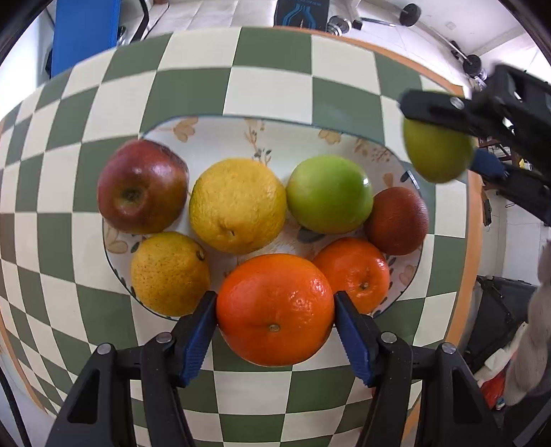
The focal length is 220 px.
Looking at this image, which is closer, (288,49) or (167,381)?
(167,381)

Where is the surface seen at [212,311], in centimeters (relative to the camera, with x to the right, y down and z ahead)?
(-3.1, 4.2, 9.6)

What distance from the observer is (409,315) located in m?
0.204

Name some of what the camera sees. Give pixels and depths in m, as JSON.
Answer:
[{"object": "patterned plate", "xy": [223, 137], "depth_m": 0.155}, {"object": "green-and-cream checkered tablecloth", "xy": [273, 80], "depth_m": 0.178}, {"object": "green apple", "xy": [328, 194], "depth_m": 0.128}, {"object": "red apple", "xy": [141, 187], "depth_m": 0.104}, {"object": "brown-red fruit", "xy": [397, 221], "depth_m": 0.137}]

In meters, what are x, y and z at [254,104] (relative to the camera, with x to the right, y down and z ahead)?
(-0.019, -0.108, 0.176)

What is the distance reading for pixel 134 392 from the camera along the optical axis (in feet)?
0.527

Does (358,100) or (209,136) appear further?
(358,100)

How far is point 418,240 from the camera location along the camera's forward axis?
0.449ft

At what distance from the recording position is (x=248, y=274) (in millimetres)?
97

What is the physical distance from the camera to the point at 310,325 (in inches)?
3.44

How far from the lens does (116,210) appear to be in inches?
4.01

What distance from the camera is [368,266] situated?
0.134 metres

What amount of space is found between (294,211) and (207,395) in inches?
8.42

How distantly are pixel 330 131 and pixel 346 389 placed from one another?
0.275 meters

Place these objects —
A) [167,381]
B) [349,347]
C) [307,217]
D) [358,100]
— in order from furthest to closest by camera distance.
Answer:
[358,100] > [307,217] > [349,347] > [167,381]

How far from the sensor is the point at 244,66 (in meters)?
0.173

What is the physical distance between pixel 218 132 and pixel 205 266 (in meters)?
0.099

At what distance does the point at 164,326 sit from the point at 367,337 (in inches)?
7.03
